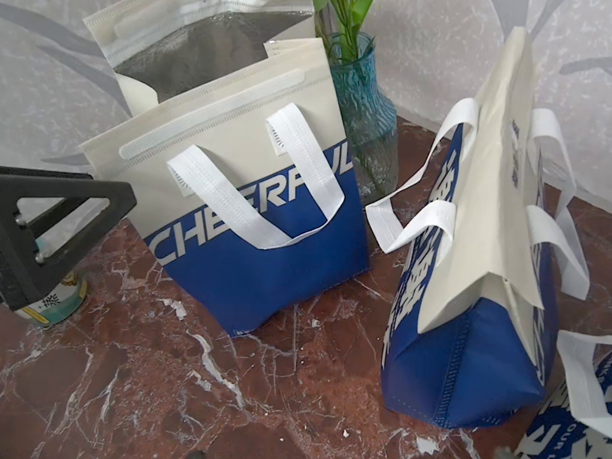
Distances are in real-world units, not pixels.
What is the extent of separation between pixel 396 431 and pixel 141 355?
312 mm

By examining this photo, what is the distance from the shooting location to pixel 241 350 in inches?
17.97

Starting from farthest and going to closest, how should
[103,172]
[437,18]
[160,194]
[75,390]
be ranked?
1. [437,18]
2. [75,390]
3. [160,194]
4. [103,172]

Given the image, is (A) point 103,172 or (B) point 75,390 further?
(B) point 75,390

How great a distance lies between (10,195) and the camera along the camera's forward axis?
0.218 m

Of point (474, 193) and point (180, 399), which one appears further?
point (180, 399)

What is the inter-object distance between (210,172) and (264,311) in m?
0.178

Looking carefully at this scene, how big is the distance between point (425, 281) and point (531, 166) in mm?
98

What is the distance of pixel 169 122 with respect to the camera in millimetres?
308

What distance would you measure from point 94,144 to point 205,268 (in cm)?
13.2

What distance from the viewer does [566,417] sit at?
251 millimetres

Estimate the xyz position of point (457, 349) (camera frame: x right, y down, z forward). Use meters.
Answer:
(0.102, 0.076, 0.247)

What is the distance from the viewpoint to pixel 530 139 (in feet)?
0.805

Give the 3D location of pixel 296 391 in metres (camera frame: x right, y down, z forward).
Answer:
(-0.009, 0.163, 0.410)

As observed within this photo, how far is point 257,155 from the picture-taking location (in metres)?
0.337

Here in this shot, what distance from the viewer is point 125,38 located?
1.116 feet

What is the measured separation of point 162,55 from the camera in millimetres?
353

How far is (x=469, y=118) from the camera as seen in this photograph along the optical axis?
25.9 centimetres

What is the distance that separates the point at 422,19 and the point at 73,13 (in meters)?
0.483

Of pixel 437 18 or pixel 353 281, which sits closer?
pixel 353 281

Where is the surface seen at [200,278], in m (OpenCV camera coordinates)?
(-0.099, 0.045, 0.380)

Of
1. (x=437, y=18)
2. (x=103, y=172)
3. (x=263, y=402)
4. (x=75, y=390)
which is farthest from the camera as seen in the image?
(x=437, y=18)

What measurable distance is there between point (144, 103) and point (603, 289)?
500 millimetres
